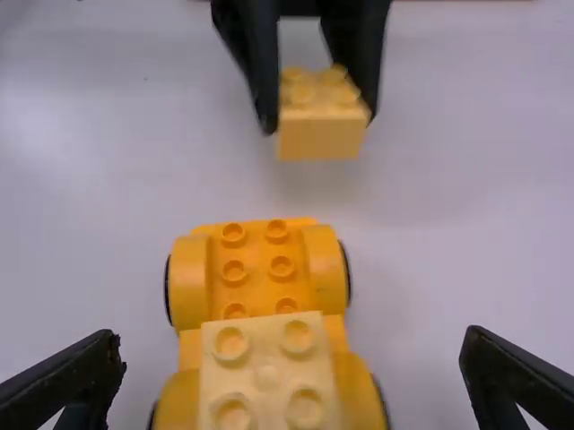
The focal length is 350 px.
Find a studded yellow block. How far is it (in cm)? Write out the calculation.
Location: (324, 112)
Edges: (279, 112), (369, 112)
Apparent size = 369 − 279 = 90 px
Real size ≈ 3.3 cm
Distance = focal length × real size ÷ apparent size = 350 × 3.3 ÷ 90 = 12.8 cm
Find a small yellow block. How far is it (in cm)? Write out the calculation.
Location: (267, 375)
Edges: (201, 370), (333, 370)
Apparent size = 333 − 201 = 132 px
Real size ≈ 3.2 cm
Distance = focal length × real size ÷ apparent size = 350 × 3.2 ÷ 132 = 8.5 cm
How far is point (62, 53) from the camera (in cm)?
26.5
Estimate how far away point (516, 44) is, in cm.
28.4
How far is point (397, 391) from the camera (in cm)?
11.8
